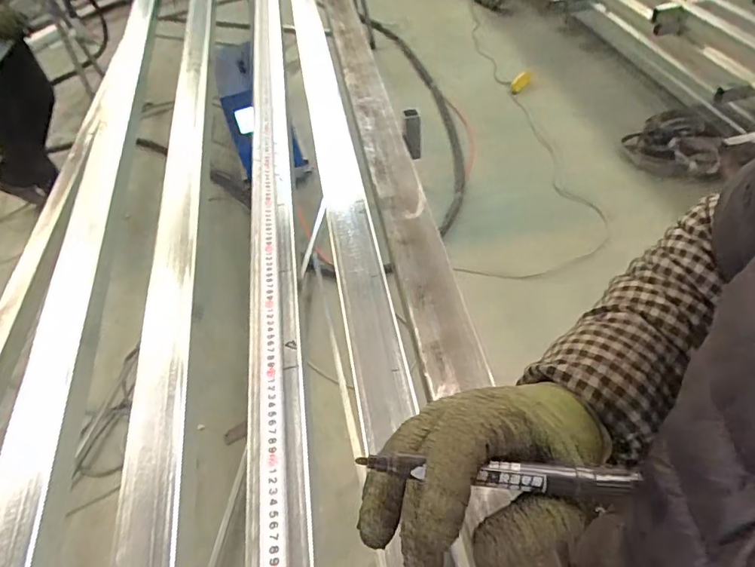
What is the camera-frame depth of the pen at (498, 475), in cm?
25.7
